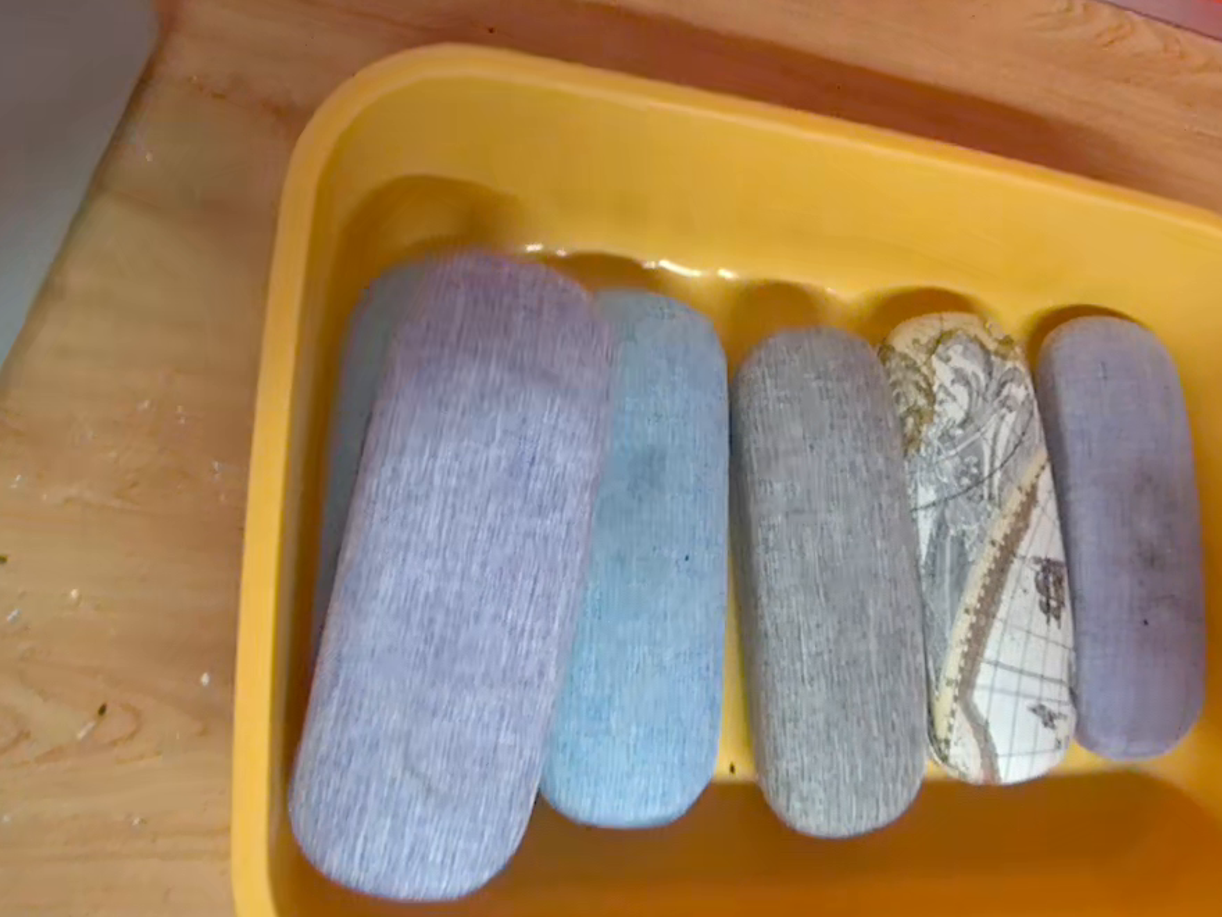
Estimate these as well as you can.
(1) What is the larger object in real life, the oblong lavender fabric case at (467,539) or the yellow tray at (1106,887)?
Solution: yellow tray
(2) To reach the oblong lavender fabric case at (467,539) in this image, which way should the yellow tray at (1106,887) go vertically?
Solution: up
(3) What horizontal direction, left or right, takes the yellow tray at (1106,887) to the oblong lavender fabric case at (467,539) in this picture?
Solution: left
